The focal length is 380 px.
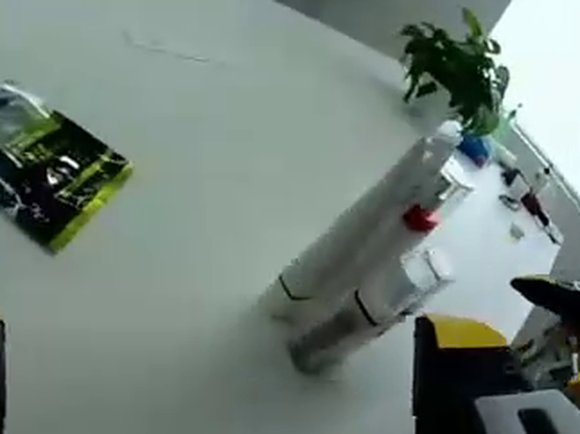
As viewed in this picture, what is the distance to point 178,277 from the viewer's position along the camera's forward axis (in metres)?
0.271

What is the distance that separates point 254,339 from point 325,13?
11.244ft

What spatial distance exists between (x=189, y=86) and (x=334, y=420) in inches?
16.24

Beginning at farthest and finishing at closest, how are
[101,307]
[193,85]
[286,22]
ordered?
[286,22] > [193,85] > [101,307]

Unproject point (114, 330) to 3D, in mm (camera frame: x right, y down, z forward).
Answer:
(-106, 76, 215)

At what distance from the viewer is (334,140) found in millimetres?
594

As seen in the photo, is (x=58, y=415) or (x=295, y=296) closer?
(x=58, y=415)

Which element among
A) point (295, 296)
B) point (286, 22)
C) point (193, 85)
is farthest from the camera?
point (286, 22)

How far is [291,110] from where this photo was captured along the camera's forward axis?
577 millimetres

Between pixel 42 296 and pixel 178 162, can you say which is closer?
pixel 42 296

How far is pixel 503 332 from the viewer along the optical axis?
0.523 m

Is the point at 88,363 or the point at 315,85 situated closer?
the point at 88,363

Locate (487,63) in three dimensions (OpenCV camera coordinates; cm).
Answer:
(59.4, -40.1, 93.0)

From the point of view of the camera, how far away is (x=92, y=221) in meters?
0.253

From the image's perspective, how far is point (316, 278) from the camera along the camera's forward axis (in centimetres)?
26.7

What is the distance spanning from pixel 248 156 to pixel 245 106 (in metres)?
0.112

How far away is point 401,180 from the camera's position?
208 millimetres

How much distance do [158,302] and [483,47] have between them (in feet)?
3.679

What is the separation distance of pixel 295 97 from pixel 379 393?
1.583 feet

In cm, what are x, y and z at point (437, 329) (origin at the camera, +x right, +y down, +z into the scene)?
(4.5, 3.4, 10.5)

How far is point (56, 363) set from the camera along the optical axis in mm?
178

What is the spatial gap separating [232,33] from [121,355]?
0.654 meters

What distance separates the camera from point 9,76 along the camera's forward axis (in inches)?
10.96
